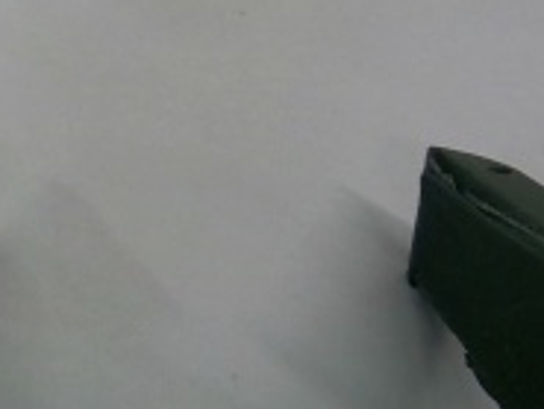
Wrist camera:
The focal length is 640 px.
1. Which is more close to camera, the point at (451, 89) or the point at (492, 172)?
The point at (492, 172), I think.
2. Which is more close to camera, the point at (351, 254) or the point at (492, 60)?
The point at (351, 254), I think.
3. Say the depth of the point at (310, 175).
Close to 4.6 in.
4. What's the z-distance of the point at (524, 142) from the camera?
It's about 5.1 in away.
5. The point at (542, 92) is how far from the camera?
Looks like 5.3 in.
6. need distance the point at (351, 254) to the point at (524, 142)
~1.6 in
